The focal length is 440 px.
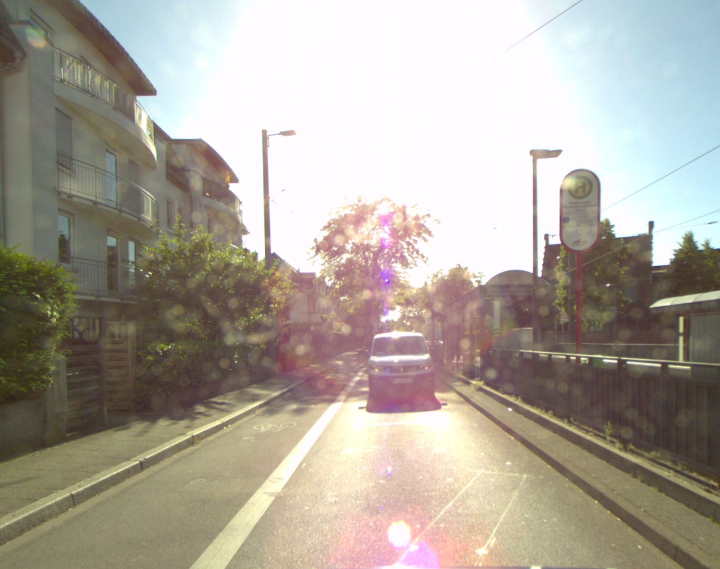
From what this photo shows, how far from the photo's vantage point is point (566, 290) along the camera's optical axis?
1965 inches

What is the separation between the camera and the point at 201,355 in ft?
36.3

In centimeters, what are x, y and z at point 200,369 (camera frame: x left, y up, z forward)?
(391, -215, 1094)

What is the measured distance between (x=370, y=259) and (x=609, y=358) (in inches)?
1104

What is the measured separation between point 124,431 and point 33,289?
301 centimetres

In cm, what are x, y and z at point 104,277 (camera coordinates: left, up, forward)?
(808, 14, 1473)

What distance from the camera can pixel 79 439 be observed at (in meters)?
6.85

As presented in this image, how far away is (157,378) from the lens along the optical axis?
29.4 ft

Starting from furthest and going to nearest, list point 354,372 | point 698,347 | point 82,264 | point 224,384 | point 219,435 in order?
1. point 354,372
2. point 82,264
3. point 224,384
4. point 219,435
5. point 698,347

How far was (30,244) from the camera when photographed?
39.4 feet

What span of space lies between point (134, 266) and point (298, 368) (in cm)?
1002

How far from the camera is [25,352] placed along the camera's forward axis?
5847 mm

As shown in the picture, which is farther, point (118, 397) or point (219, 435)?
point (118, 397)

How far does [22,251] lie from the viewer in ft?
39.3

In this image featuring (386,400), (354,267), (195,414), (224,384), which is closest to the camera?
(195,414)

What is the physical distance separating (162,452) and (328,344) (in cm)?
2866

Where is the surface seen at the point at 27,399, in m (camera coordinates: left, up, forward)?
(4.26, -1.51, 5.78)

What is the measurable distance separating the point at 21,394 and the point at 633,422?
726cm

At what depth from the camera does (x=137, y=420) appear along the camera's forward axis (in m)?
8.65

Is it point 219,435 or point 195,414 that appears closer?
point 219,435

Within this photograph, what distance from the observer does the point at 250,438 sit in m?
7.85

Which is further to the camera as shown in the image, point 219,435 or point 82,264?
point 82,264

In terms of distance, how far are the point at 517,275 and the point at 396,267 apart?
37636mm
